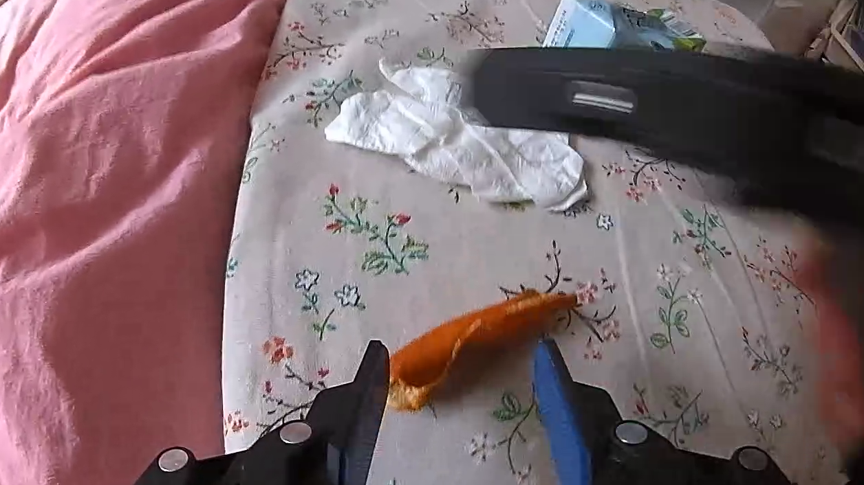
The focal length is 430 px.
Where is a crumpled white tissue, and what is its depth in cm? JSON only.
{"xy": [462, 136], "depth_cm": 20.5}
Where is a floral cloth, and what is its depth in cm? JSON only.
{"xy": [393, 239], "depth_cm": 17.8}
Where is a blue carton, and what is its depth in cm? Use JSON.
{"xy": [600, 23], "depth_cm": 19.1}
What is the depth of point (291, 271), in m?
0.163
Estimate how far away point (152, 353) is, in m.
0.130
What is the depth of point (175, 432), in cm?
12.6
